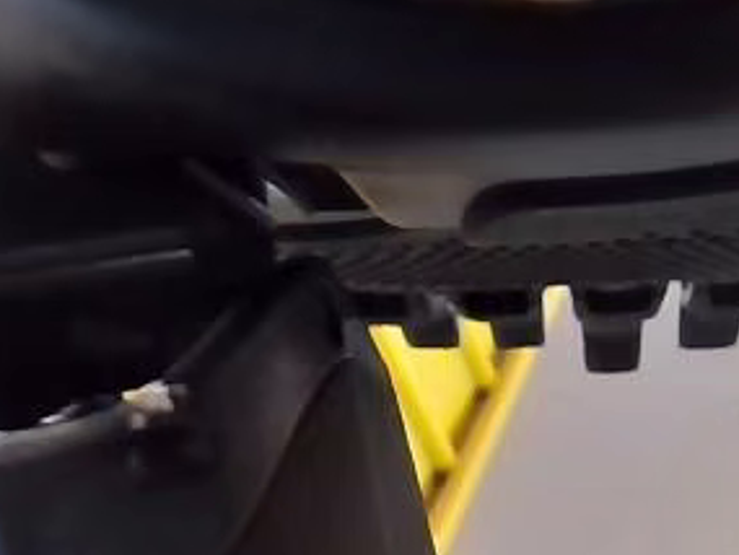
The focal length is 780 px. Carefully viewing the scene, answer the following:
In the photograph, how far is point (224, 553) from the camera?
0.057 meters

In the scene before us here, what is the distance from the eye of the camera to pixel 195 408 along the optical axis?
0.182 feet

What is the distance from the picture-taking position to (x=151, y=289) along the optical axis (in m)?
0.064

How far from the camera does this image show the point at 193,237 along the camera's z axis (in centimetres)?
6.3

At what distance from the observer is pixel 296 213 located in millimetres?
75

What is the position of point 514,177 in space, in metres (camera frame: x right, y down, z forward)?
(0.012, -0.008, 0.063)

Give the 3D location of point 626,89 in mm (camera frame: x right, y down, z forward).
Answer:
(18, -13, 57)

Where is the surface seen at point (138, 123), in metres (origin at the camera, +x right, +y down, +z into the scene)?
(-0.016, -0.011, 0.062)

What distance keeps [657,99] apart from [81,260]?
0.143ft

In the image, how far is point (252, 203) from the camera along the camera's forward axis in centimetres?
6.7

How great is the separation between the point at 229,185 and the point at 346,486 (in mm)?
27

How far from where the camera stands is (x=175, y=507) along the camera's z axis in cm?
5.5

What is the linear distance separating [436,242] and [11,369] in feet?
0.124

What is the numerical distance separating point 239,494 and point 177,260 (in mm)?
18

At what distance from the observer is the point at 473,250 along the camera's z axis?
0.255 ft

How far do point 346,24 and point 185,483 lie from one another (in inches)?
1.30

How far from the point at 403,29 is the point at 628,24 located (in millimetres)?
15

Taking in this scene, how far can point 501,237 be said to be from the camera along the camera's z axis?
0.070m
